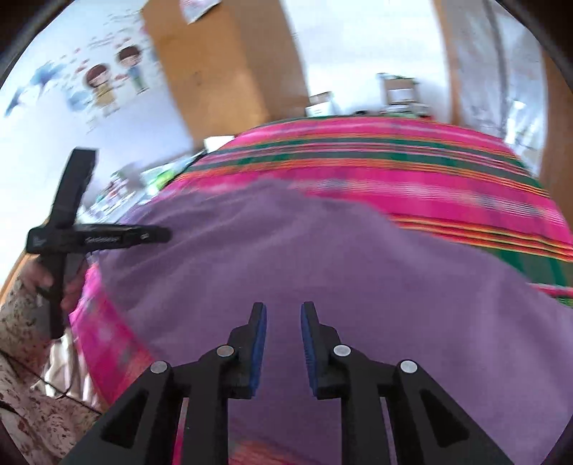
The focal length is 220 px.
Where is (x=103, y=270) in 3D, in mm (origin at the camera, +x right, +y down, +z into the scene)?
(-281, 32, 253)

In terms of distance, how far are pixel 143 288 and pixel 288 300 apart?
6.52 inches

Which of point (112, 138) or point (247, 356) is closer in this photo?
point (247, 356)

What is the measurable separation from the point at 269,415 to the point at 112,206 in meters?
1.322

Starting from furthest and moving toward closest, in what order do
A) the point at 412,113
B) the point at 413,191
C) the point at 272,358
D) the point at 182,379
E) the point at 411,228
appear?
the point at 412,113, the point at 413,191, the point at 411,228, the point at 272,358, the point at 182,379

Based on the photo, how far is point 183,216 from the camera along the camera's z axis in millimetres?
275

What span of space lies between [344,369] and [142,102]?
1.843 meters

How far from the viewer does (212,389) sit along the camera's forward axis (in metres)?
0.054

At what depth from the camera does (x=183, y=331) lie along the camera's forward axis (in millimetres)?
156

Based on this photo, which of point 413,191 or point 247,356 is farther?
point 413,191

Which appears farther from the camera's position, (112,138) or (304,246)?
(112,138)

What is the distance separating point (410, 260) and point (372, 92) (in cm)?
139.0

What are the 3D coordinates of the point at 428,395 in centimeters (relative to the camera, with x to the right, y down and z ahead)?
(4.6, 4.6, 4.7)

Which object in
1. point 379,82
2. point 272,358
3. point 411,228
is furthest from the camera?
point 379,82

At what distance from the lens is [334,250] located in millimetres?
176

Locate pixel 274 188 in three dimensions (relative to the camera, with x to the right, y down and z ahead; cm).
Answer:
(-1.3, -7.9, 27.0)

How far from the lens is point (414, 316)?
120 mm

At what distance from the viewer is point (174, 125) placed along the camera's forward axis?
1.368 m

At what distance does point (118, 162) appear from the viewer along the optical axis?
110.9 centimetres

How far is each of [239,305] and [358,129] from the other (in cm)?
42.6

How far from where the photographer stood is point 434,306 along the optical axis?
0.120m

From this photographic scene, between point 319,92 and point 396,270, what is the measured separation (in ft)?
5.080

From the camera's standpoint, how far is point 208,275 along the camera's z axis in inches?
7.50
